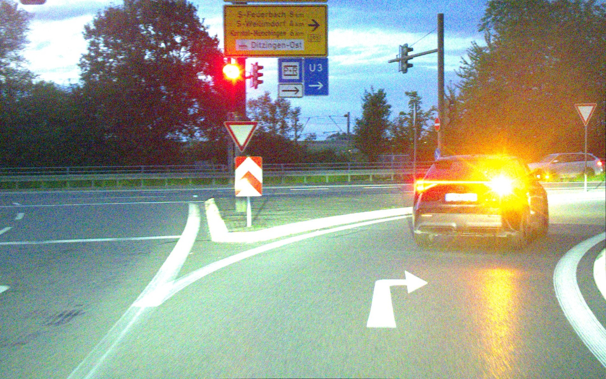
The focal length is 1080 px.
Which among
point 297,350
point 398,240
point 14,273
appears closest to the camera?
point 297,350

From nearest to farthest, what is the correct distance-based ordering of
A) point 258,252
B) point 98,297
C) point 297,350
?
point 297,350 → point 98,297 → point 258,252

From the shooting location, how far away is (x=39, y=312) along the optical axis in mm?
11389

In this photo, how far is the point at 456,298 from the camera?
12.2 m

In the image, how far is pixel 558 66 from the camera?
71.0 m

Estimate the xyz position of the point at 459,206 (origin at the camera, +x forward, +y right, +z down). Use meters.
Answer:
(17.24, 2.53, 0.33)

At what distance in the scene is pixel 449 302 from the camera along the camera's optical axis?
1184 centimetres

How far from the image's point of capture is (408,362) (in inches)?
332

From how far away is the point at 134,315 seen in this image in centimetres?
1073

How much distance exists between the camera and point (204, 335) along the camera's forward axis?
9582mm

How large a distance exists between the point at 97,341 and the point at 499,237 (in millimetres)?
9221

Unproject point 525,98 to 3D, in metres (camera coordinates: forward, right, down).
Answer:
(67.71, 14.07, -5.44)

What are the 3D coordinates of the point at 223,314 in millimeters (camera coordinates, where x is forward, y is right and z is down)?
(10781, -775, 1274)

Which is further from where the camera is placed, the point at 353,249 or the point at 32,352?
the point at 353,249

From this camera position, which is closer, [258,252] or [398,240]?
[258,252]

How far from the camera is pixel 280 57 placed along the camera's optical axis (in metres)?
25.8

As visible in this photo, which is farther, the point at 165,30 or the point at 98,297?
the point at 165,30

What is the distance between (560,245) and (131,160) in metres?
46.7

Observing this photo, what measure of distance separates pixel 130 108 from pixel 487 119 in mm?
23116

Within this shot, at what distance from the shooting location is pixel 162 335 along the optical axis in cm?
951

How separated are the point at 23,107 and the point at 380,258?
48476 mm

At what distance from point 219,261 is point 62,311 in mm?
4751

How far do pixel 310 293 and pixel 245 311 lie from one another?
1629 mm
